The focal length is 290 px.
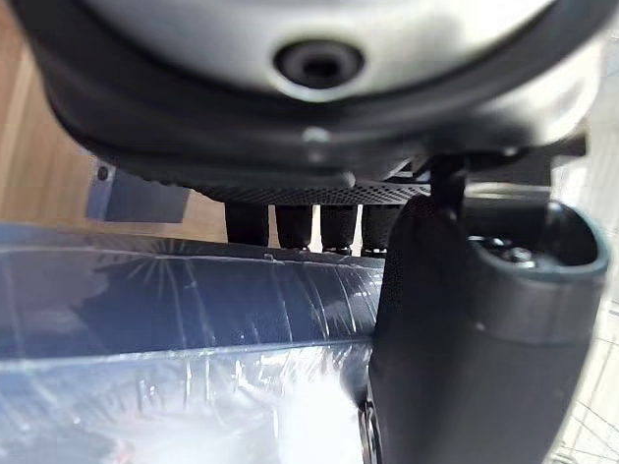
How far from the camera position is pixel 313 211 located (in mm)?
139

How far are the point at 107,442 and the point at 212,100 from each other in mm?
73

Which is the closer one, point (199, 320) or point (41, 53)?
point (41, 53)

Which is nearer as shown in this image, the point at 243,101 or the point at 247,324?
the point at 243,101

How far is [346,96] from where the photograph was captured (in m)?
0.045

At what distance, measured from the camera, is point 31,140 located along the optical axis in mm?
404

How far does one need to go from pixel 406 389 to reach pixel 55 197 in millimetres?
565

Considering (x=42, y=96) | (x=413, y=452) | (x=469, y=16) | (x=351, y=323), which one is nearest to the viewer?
(x=469, y=16)

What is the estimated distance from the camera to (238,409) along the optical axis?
72 millimetres

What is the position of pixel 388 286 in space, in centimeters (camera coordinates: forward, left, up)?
(6.8, -1.9, -1.3)

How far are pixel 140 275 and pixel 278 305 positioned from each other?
33 millimetres

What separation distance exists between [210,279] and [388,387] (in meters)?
0.050

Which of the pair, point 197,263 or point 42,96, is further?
point 42,96

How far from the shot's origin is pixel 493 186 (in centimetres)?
4.7

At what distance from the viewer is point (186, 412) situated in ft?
0.216

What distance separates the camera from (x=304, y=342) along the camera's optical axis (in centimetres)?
7.1

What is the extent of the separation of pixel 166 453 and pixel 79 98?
3.07 inches

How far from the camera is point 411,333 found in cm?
5.7

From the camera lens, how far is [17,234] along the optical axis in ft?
0.199

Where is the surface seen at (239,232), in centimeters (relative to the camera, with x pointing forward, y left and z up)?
(13.8, 3.3, -0.1)

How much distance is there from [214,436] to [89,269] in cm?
5.1

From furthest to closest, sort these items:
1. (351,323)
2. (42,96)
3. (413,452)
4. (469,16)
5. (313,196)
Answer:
(42,96), (313,196), (351,323), (413,452), (469,16)

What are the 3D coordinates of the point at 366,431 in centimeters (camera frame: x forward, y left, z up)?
(8.7, -1.8, -6.2)
